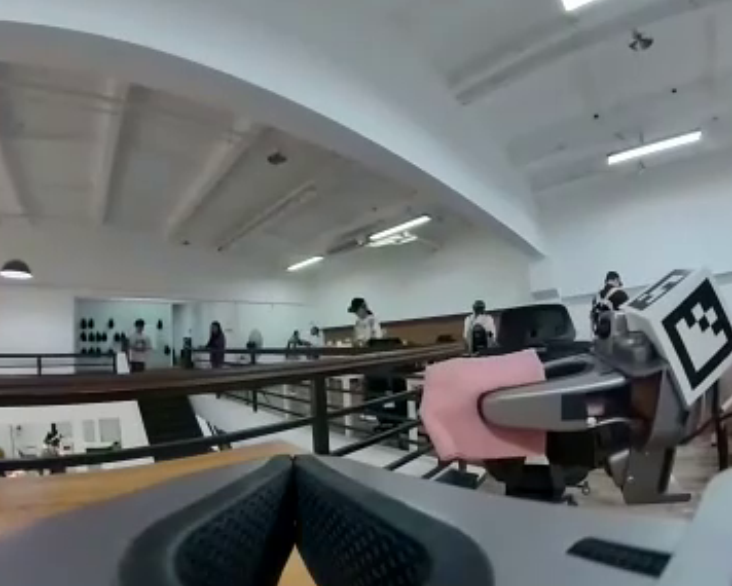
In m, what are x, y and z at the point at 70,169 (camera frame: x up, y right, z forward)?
(1.699, -3.686, 2.728)

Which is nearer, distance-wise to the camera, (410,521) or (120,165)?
(410,521)

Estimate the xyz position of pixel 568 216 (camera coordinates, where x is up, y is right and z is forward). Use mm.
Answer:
(1089, 2958, 4285)

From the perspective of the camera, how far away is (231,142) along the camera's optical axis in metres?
3.29

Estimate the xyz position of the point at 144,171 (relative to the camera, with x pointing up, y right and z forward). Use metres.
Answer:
(1.710, -2.890, 3.357)

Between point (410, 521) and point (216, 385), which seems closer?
point (410, 521)

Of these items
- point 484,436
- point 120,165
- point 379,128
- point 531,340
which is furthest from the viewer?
point 120,165

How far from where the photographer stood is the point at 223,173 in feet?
11.82

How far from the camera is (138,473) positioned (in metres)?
0.52

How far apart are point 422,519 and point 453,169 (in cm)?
262.9

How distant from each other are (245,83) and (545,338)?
5.056 ft

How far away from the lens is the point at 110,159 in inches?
111.94

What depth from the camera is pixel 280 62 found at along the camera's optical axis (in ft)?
3.88

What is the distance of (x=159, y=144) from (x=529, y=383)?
165.80 inches

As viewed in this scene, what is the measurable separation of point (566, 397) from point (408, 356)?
55.78 inches

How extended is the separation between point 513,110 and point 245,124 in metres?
2.92

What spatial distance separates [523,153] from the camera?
3.87 meters

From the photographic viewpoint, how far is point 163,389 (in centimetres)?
70.9

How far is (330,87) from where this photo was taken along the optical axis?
1.42 metres

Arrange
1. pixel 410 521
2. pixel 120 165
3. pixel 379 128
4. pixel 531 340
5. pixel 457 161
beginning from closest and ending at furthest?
pixel 410 521, pixel 531 340, pixel 379 128, pixel 457 161, pixel 120 165

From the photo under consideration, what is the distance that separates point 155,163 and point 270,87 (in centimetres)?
328.6

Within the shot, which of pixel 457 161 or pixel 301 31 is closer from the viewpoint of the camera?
pixel 301 31

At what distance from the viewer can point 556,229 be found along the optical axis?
4.38 meters
